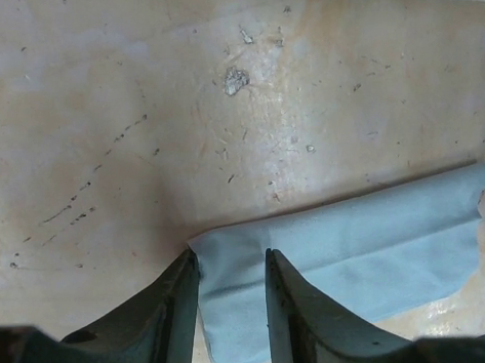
if the hand moves 46 mm straight ahead, does it still fall short of the light-blue cloth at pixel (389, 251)
(yes/no)

no

Does the light-blue cloth appear on the left or right relative to the tool tip?

That's right.

